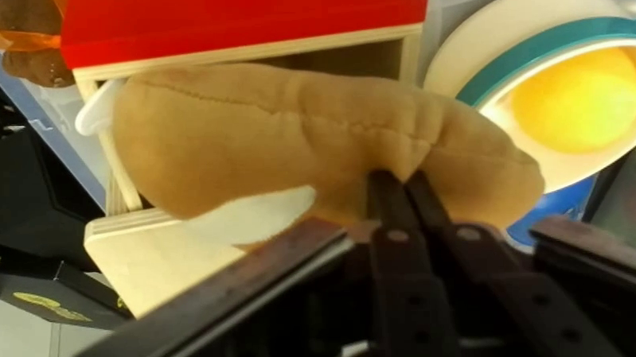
Am I right that the surface at [486, 29] is closer to the camera than the surface at [134, 82], or not? Answer: no
Report the depth value at the surface at [474, 227]. Round it. Tell me briefly. Answer: 0.13 meters, roughly.
Which of the surface at [438, 223] and the surface at [201, 203] is at the greater distance from the camera? Tell me briefly. Answer: The surface at [201, 203] is deeper.
Say the depth of the surface at [256, 84]. Round it. Tell me briefly. Answer: Looks like 0.16 meters.
Estimate the true distance between the surface at [474, 227] and the surface at [201, 203]. Round it. Tell me briefly. Answer: 0.08 meters or so.
